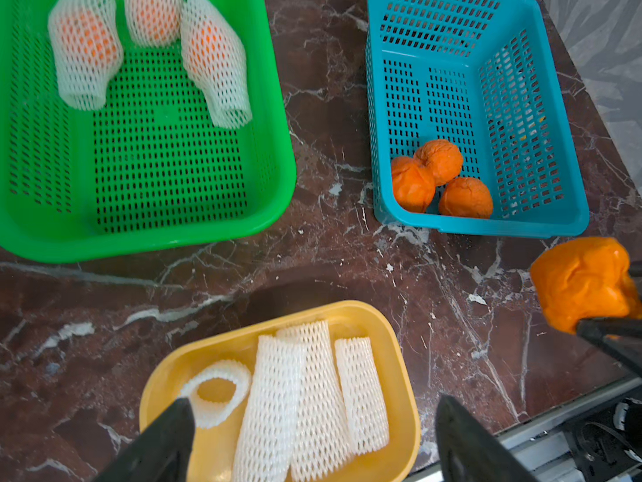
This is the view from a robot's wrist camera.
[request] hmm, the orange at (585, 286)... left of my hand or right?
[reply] right
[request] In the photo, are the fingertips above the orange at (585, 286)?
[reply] no
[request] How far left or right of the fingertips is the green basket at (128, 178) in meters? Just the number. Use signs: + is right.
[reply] -0.222
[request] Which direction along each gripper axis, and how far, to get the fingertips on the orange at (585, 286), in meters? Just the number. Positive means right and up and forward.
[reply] [0.191, -0.029, 0.110]
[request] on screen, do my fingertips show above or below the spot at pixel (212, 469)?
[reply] above
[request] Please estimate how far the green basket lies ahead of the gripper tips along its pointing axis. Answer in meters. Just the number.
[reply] 0.291
